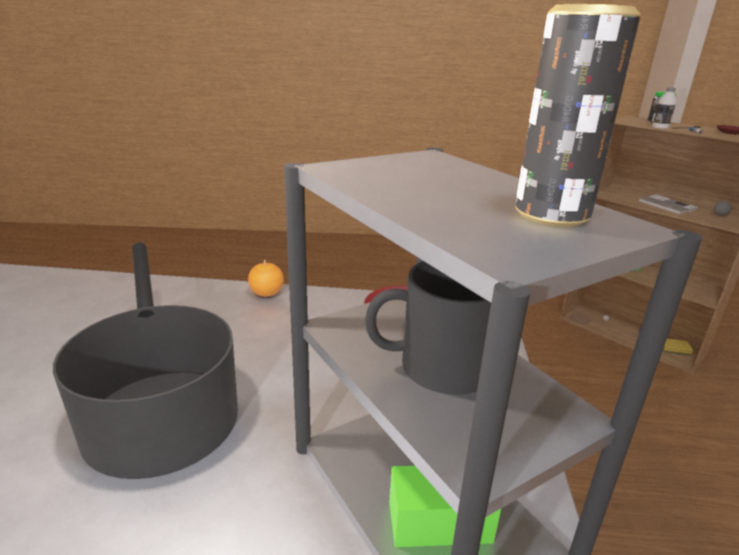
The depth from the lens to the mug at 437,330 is 424 millimetres.
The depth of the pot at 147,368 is 729 millimetres.
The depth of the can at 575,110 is 312 millimetres.
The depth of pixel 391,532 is 515 millimetres.
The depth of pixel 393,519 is 515 millimetres.
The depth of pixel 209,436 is 606 millimetres.
